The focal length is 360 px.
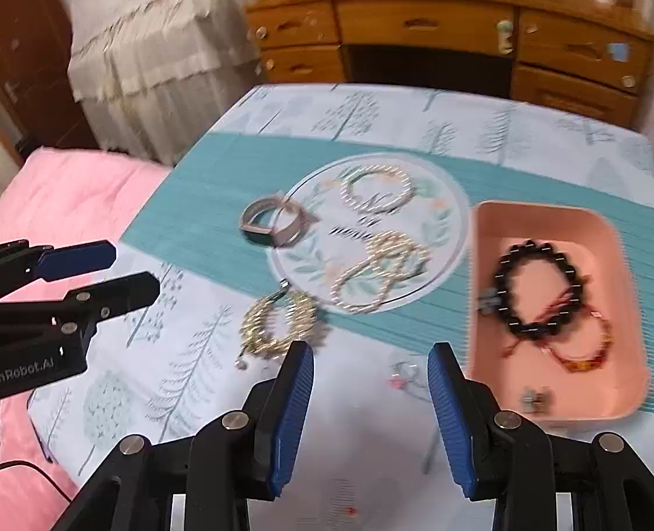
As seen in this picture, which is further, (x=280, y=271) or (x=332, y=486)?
(x=280, y=271)

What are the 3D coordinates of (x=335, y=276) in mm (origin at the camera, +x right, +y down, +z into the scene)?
(7, 10, 319)

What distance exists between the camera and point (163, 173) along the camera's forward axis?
0.77 meters

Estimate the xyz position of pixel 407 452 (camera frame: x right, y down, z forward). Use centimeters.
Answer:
(5.3, 13.1, 22.0)

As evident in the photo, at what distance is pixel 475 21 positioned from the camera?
2.165ft

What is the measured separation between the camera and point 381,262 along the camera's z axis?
0.32m

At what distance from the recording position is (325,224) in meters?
0.36

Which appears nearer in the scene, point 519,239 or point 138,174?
point 519,239

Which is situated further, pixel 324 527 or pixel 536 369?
pixel 536 369

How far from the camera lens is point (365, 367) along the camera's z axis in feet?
0.87

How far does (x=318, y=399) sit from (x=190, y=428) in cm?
11.9

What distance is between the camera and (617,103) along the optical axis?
1.957 ft

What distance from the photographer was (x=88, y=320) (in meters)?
0.14

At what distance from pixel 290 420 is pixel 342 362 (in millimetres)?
190

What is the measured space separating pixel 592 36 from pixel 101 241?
0.95 meters

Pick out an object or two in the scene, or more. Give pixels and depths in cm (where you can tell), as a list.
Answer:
- grey bangle (276, 228)
- small earring (538, 399): 20.6 cm
- wooden desk (447, 30): 71.8 cm
- small ring (404, 373)
- pink tray (546, 213): 25.6 cm
- pearl bracelet (378, 187)

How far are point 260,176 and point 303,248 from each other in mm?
142

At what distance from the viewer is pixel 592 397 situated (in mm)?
197
